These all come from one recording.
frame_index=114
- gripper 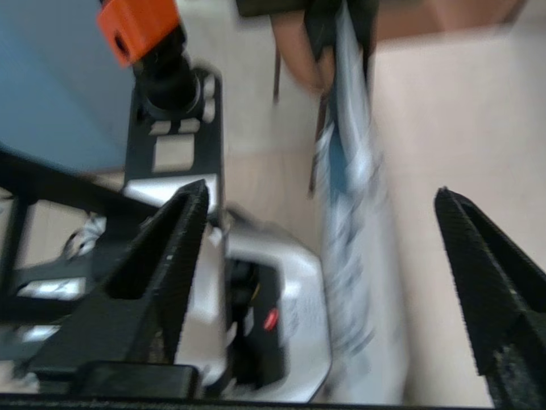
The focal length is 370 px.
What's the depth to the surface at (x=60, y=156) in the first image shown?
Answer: 1.162 metres
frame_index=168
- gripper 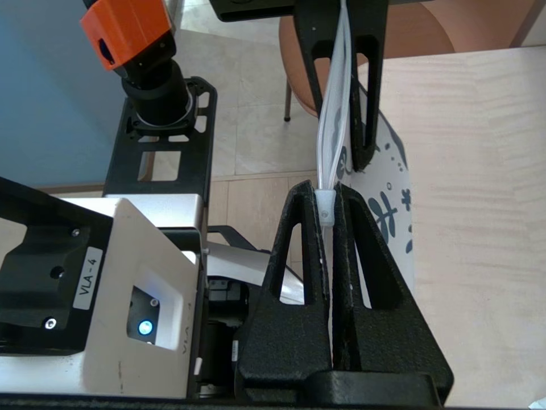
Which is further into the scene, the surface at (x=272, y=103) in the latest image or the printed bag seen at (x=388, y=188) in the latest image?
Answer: the surface at (x=272, y=103) in the latest image
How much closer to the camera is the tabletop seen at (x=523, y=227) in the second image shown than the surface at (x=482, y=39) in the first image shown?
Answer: 0.135 metres
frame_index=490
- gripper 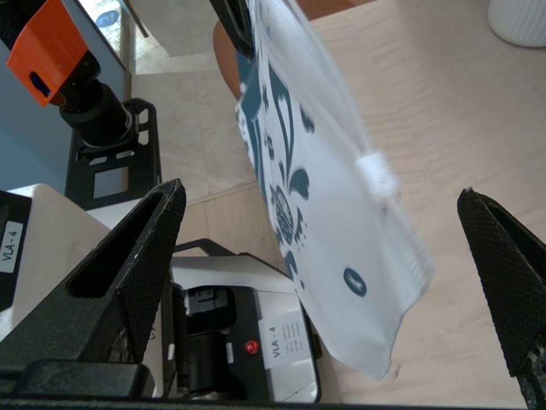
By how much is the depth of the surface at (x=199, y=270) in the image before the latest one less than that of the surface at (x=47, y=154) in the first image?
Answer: 0.628 metres
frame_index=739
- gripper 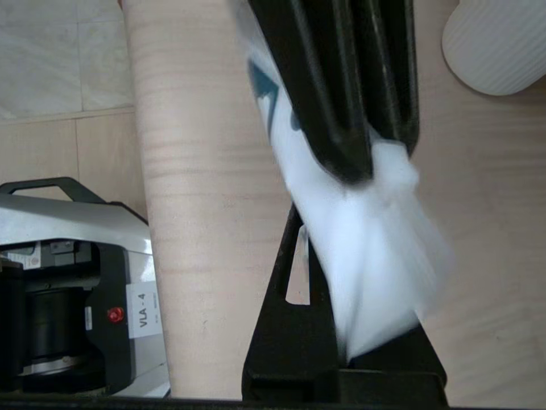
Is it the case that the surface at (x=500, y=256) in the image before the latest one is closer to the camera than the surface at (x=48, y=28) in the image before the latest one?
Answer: yes
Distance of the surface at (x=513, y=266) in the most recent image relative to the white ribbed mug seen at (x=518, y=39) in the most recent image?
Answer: 0.164 metres
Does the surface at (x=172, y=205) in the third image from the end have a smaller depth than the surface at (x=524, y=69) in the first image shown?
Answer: no
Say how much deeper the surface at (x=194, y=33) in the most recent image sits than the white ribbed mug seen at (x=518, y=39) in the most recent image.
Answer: 0.050 metres
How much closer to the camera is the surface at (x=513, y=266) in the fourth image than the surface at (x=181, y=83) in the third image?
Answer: 1.463 metres
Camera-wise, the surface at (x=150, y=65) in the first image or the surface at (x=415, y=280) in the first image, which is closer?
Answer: the surface at (x=415, y=280) in the first image
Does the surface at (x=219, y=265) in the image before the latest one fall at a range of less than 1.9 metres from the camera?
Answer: yes
